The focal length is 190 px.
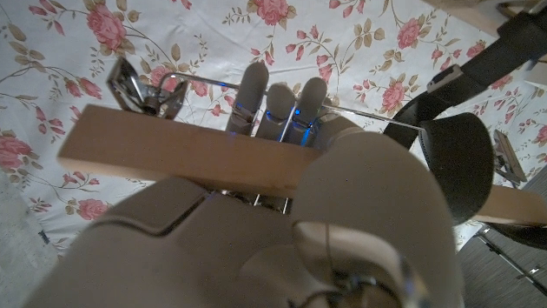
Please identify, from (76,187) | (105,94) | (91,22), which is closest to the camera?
(91,22)

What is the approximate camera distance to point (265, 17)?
0.357 meters

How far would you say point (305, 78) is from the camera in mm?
420

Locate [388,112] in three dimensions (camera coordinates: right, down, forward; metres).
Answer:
(0.287, -0.095, 0.488)

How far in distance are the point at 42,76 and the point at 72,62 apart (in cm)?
6.5

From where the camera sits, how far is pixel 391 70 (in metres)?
0.438

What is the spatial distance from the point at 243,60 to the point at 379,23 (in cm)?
27.7

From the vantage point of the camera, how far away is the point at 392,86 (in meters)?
0.457

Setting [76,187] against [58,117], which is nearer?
[58,117]

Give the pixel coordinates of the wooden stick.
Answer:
(187, 154)

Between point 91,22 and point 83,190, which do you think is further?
point 83,190

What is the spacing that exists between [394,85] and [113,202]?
76.4 centimetres

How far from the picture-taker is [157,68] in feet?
1.220

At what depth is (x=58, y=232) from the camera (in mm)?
534

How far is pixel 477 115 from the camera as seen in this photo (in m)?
0.529

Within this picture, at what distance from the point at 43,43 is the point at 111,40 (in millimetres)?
110

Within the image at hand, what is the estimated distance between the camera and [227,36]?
0.364m

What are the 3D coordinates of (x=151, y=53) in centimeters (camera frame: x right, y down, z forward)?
(-22.8, -17.3, 36.0)
